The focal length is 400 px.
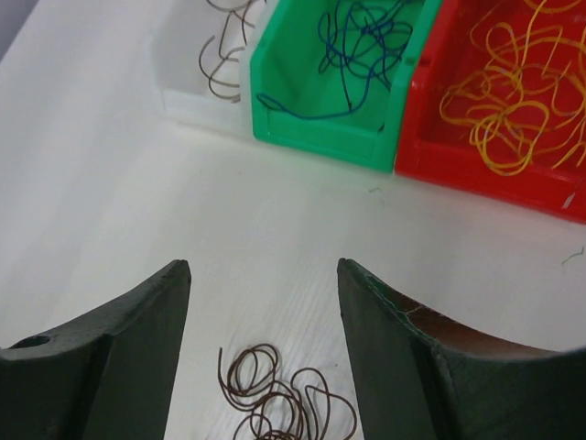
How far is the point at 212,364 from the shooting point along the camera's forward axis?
1.040 feet

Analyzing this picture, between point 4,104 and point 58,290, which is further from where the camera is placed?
point 4,104

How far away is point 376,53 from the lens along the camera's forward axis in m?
0.351

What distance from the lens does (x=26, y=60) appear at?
1.764 feet

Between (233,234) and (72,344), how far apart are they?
0.281 metres

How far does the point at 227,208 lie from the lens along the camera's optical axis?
1.177 ft

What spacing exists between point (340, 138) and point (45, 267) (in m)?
0.341

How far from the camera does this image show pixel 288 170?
35.0 centimetres

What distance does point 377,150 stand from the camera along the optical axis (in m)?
0.286

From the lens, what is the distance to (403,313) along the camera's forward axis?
9.2cm

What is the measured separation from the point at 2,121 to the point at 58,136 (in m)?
0.123

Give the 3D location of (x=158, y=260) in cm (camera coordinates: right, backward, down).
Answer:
(-12.6, -36.4, 3.8)

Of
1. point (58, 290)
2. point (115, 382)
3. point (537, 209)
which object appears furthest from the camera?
point (58, 290)

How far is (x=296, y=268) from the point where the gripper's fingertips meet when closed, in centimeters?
17.4

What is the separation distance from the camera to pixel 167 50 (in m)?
0.362

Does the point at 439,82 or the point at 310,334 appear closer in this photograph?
the point at 439,82

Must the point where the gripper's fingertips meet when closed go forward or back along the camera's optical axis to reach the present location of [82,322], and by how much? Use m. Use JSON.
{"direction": "back", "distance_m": 0.065}

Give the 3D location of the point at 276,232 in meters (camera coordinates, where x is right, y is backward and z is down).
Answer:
(-0.014, -0.336, 0.010)

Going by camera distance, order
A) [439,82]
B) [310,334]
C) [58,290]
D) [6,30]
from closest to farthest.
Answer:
[439,82] < [310,334] < [58,290] < [6,30]

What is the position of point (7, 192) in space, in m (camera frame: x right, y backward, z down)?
(-0.354, -0.464, -0.034)

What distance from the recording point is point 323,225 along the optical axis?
0.325 meters

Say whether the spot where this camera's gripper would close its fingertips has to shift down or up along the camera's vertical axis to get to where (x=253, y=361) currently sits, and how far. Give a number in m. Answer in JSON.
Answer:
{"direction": "down", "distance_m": 0.094}

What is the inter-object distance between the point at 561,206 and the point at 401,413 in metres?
0.222

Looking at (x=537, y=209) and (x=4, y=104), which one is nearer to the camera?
(x=537, y=209)

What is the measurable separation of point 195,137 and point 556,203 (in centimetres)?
30.5

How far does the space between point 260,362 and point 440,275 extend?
14.9cm

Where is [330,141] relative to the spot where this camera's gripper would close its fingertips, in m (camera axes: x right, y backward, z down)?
(0.040, -0.154, -0.076)
